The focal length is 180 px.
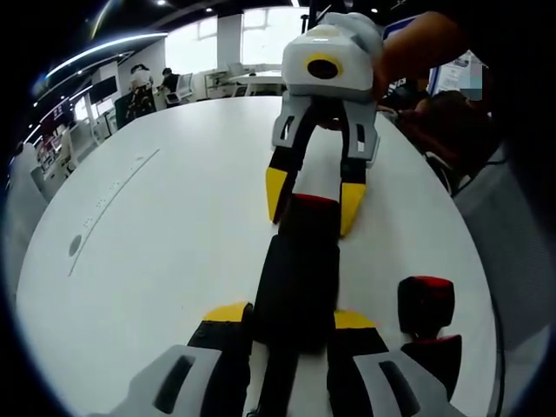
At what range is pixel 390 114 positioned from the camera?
0.833 m

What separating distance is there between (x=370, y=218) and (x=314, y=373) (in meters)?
0.160

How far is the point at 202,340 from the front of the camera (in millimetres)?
61

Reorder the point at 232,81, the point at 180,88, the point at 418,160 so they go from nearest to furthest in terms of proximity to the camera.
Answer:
1. the point at 418,160
2. the point at 232,81
3. the point at 180,88

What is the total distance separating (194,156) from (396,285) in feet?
1.062

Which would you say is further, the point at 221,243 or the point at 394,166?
the point at 394,166

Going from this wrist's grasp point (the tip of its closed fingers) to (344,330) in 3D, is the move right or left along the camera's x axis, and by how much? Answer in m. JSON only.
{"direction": "right", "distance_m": 0.026}

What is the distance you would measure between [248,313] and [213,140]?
1.025ft

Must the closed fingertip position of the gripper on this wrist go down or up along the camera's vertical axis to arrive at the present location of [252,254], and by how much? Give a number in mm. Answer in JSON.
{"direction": "up", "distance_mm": 31}

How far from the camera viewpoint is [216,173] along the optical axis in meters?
0.230

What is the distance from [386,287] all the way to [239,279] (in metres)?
0.125

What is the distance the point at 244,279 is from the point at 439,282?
162mm

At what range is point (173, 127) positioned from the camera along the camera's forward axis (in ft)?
1.252

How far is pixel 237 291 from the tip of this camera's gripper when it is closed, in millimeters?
45

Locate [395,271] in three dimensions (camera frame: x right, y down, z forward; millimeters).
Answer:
(102, 45, 146)

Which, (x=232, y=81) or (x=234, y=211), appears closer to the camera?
(x=234, y=211)

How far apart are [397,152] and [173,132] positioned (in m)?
0.513

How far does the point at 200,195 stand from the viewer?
201 mm

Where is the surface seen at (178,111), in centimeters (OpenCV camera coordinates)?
(-39.8, -41.1, 50.4)

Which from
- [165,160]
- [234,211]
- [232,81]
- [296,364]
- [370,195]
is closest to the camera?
[296,364]

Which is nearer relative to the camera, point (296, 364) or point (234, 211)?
point (296, 364)

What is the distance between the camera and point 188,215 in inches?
7.12

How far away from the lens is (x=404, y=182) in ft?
0.776

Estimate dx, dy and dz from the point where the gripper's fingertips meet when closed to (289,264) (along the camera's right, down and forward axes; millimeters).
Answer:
(-1, -31, 3)

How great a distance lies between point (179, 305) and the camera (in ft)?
0.395

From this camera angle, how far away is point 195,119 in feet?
1.322

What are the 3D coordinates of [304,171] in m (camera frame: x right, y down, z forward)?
(0.024, -0.067, 0.236)
